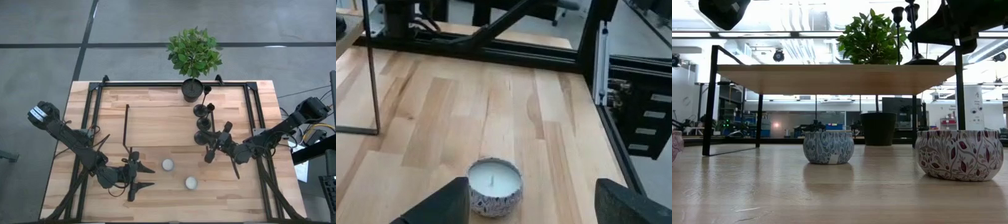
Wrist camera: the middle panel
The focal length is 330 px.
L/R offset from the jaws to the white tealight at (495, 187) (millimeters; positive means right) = -21
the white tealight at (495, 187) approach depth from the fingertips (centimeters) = 19.0
